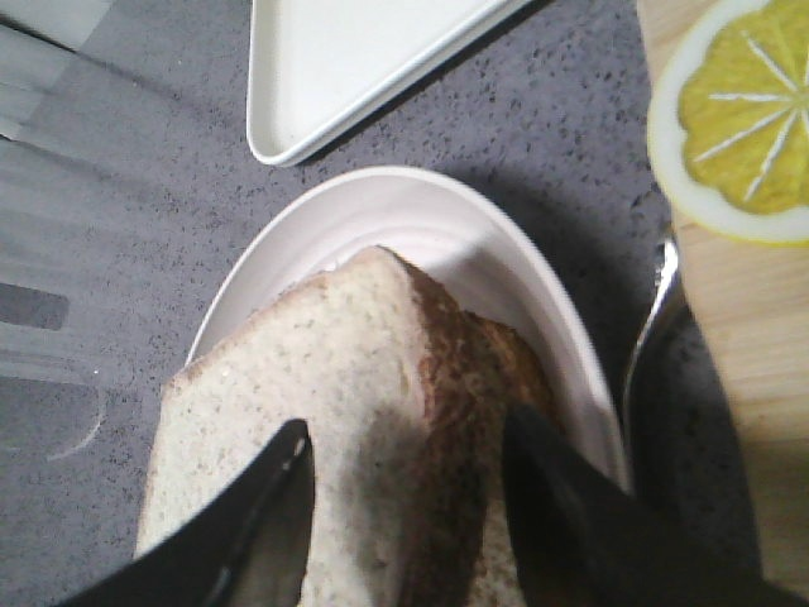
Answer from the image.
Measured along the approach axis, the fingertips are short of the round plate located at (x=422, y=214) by 8.6 cm.
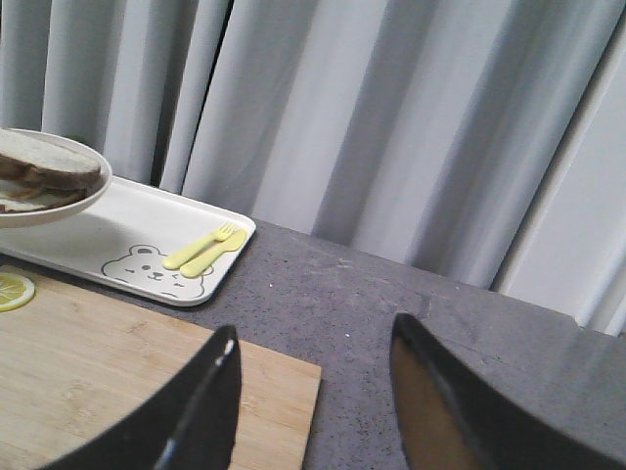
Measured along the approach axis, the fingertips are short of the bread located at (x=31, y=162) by 35.5 cm.
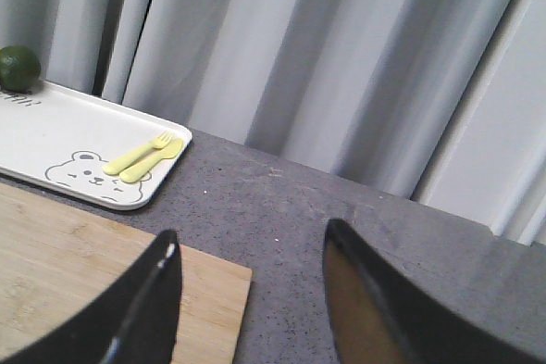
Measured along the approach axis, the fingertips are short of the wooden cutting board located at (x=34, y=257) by 22.9 cm.
